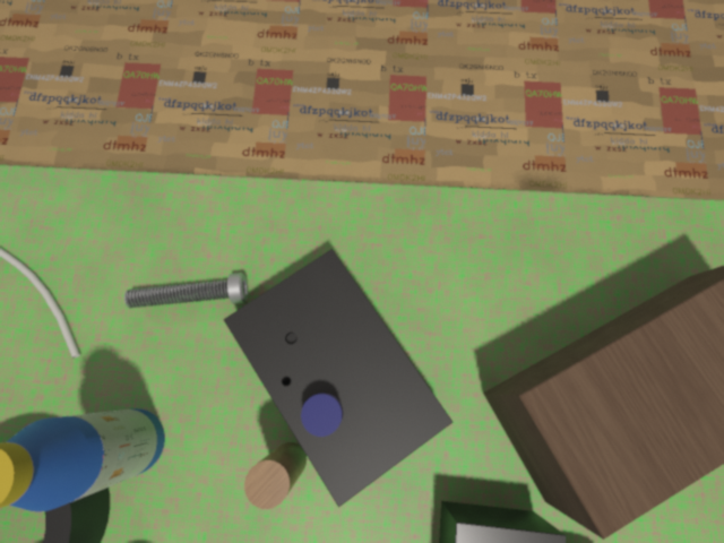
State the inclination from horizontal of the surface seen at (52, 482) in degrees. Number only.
68

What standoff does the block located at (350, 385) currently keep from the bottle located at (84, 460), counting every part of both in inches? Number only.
3.6

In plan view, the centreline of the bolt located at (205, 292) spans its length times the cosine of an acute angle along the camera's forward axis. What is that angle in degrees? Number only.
84

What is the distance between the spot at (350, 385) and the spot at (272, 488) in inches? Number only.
3.2

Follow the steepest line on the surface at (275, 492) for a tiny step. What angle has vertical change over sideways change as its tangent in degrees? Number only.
0

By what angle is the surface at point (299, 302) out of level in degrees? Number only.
0

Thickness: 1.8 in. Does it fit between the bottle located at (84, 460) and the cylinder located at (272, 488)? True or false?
True

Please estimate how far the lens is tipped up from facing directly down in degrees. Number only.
14

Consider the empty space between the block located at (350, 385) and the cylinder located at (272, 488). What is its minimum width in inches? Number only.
0.3

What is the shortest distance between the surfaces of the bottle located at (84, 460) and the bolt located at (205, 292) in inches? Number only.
3.1

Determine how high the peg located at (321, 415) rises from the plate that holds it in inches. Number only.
0.9

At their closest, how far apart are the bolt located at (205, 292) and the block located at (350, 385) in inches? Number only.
0.6

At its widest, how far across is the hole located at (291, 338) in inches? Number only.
0.3

